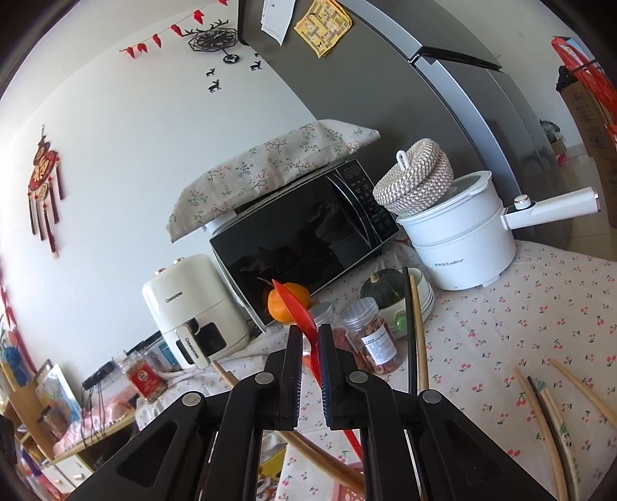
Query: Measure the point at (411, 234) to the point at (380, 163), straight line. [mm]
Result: 456 mm.
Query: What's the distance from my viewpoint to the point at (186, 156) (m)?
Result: 0.797 m.
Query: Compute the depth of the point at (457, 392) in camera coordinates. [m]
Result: 0.223 m.
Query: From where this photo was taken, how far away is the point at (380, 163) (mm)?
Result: 758 mm.
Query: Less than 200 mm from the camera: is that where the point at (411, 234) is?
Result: No.
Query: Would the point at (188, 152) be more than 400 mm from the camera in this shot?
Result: Yes.
